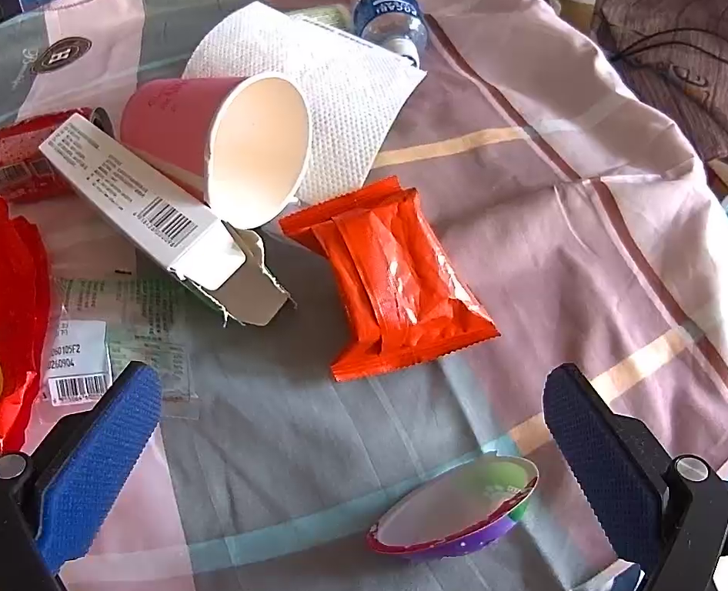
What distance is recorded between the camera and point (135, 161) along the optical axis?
0.203m

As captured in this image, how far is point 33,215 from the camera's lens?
10.91 inches

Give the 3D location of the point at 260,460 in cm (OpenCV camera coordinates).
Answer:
(-4.6, 7.6, 20.3)

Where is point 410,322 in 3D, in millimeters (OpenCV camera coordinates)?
(21, 13, 215)

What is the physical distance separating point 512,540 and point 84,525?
0.171 meters

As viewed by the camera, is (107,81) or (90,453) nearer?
(90,453)

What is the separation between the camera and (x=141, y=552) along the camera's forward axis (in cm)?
17.1

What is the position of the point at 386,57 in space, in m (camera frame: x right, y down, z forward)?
(0.016, -0.157, 0.285)

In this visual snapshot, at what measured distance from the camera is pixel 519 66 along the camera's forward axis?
38.0cm

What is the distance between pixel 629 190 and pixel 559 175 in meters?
0.054

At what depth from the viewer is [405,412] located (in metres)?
0.221

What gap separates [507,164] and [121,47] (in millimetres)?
423

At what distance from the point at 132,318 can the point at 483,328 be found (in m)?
0.173

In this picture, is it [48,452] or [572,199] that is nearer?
[48,452]

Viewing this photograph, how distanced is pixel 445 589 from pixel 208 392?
0.141 metres

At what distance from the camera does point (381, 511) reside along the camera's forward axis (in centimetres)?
19.4

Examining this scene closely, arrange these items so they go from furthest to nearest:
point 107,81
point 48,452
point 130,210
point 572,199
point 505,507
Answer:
point 107,81, point 572,199, point 130,210, point 505,507, point 48,452

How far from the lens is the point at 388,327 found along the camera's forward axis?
8.32 inches

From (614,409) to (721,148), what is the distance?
439 mm

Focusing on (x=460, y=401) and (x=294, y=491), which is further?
(x=460, y=401)

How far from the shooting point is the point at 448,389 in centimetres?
22.8

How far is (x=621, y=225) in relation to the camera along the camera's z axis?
279 millimetres

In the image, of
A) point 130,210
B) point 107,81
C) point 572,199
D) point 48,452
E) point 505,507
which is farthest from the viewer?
point 107,81
